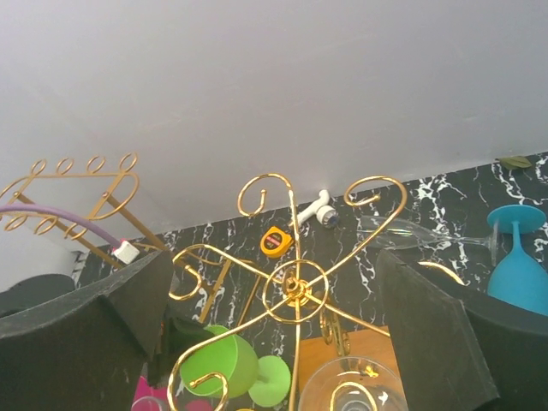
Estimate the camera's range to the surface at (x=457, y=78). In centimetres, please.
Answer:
54.8 centimeters or so.
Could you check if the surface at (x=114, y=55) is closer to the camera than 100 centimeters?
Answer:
yes
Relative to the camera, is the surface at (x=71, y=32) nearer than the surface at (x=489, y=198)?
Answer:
yes
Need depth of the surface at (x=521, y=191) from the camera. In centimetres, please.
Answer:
About 60.8 centimeters.
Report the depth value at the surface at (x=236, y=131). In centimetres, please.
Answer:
65.7 centimeters or so.
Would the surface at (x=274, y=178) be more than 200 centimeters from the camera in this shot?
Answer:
no
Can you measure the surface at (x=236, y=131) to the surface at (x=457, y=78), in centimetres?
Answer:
I get 36.1 centimeters.
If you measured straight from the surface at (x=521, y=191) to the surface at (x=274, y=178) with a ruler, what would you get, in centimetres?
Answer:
About 43.4 centimeters, straight-line.
